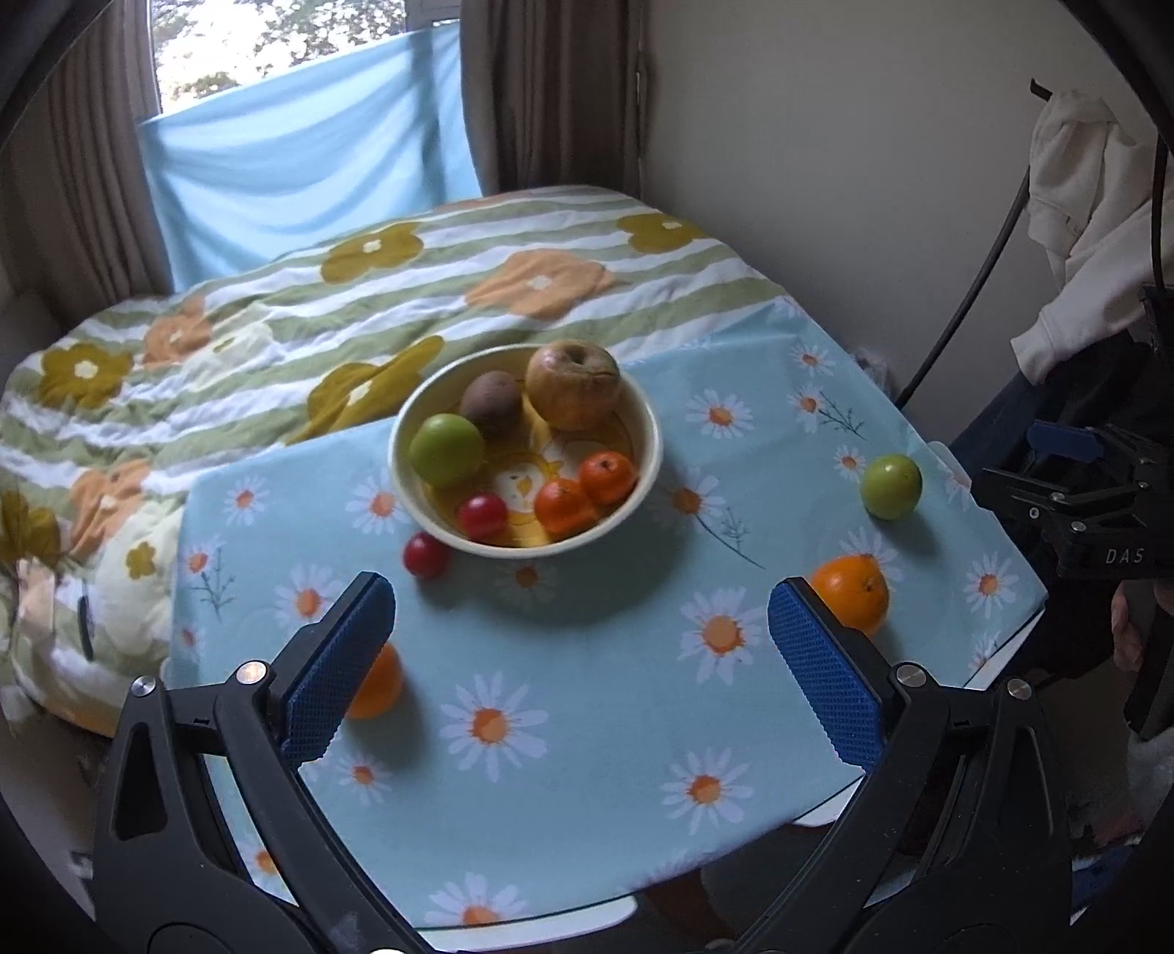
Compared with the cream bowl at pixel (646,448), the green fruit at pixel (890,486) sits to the right in the photo.
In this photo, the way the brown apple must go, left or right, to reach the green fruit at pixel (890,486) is right.
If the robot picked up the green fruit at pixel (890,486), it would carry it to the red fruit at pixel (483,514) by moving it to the left in the frame.
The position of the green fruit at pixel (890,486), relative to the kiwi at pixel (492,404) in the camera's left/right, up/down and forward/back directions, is 12.0 inches right, 2.5 inches down and 1.7 inches back.
